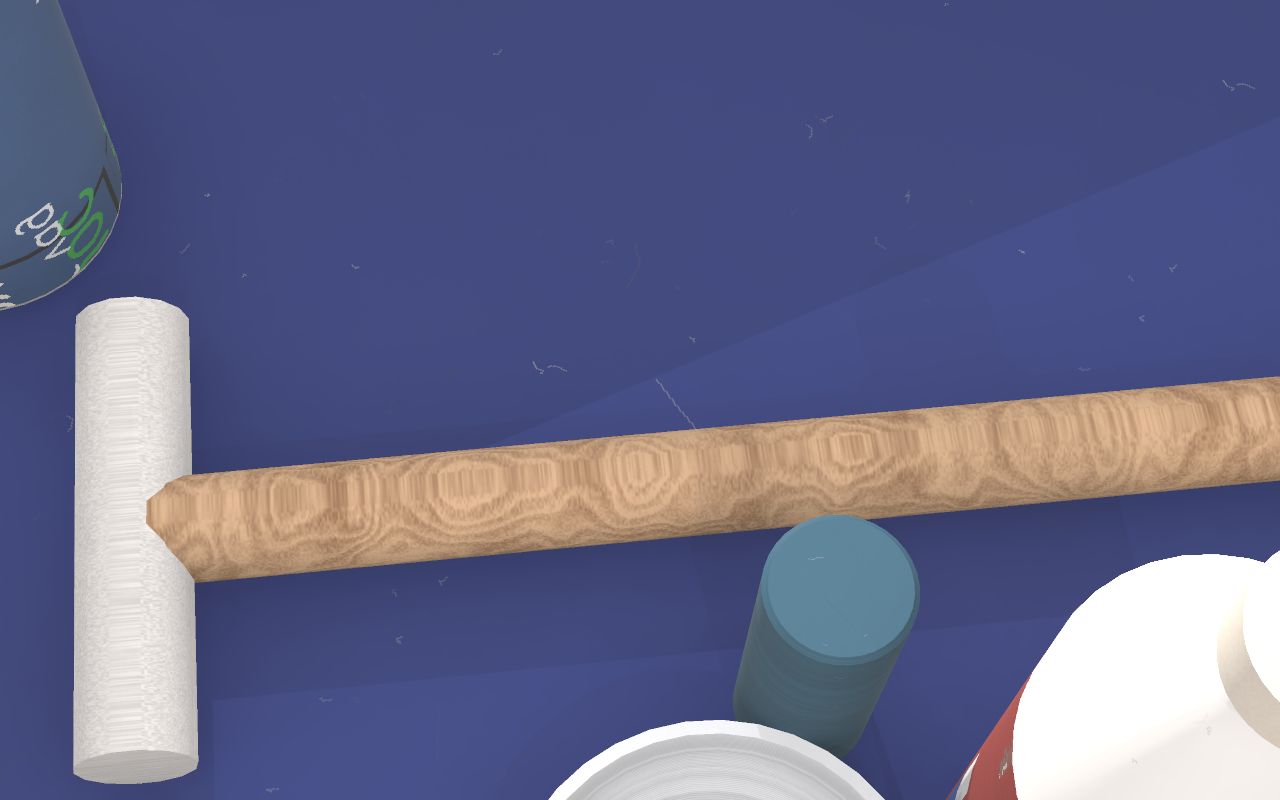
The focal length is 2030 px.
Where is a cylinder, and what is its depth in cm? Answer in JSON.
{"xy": [826, 630], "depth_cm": 39.3}
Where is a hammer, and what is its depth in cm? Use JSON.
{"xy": [534, 500], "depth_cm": 46.3}
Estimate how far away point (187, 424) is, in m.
0.478
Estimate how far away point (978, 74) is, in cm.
54.5
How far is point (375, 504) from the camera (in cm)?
46.1
